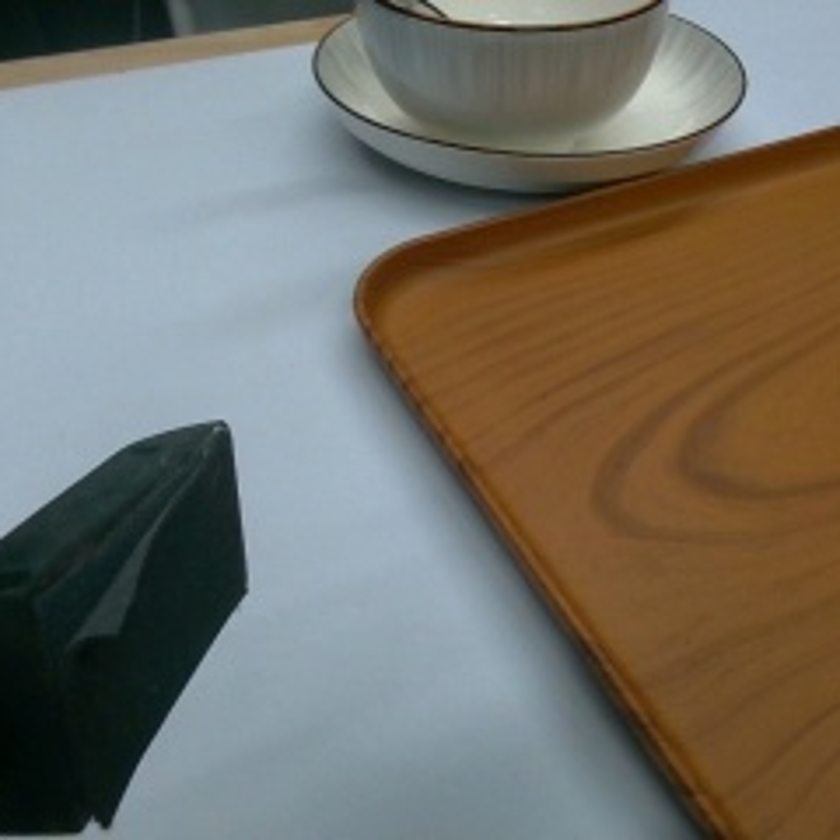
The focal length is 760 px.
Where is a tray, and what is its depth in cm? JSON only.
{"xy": [687, 348], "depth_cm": 23.8}
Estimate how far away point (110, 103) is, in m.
0.348
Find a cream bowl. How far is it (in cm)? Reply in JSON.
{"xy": [505, 68], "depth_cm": 24.3}
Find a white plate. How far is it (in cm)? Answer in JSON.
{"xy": [691, 92], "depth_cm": 33.5}
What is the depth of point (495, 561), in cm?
18.2
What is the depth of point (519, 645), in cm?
16.7
